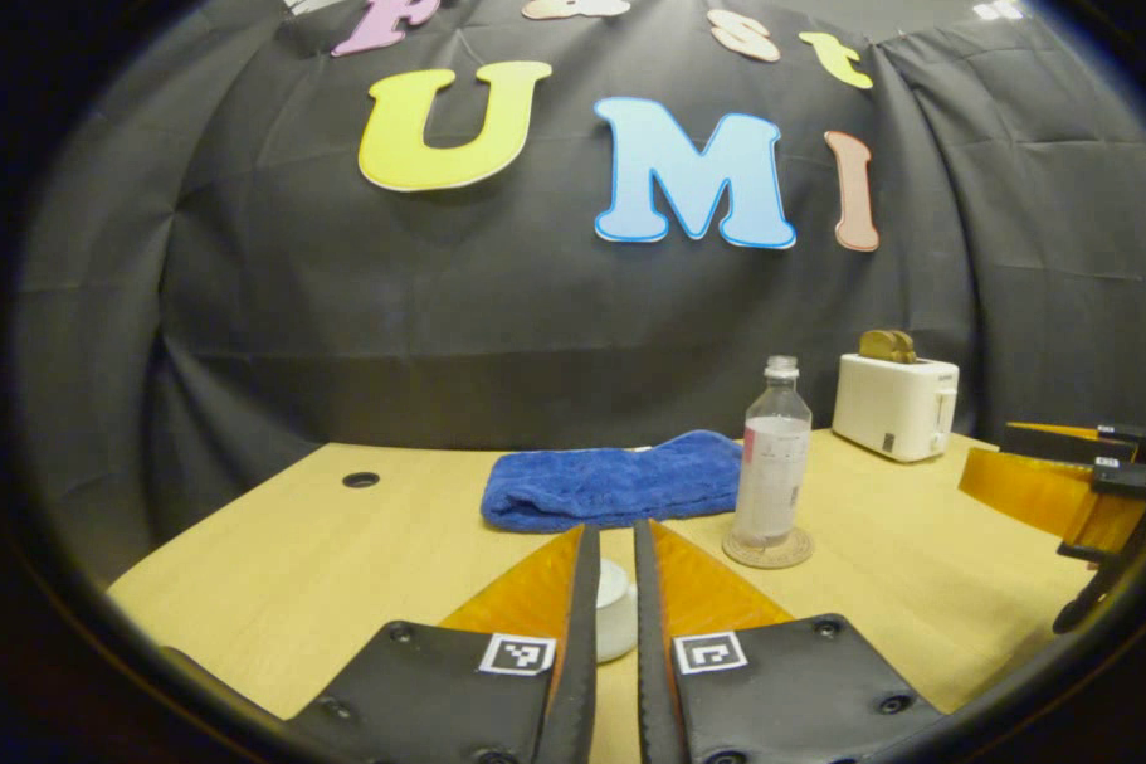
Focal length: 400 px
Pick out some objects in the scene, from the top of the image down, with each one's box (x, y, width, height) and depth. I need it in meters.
- yellow letter U: [359, 60, 193, 131]; 0.546 m
- blue letter M: [594, 97, 202, 152]; 0.641 m
- white toaster: [833, 354, 126, 108]; 0.488 m
- clear plastic bottle: [730, 355, 81, 193]; 0.326 m
- blue towel: [481, 430, 261, 102]; 0.491 m
- round cork coaster: [722, 527, 92, 42]; 0.337 m

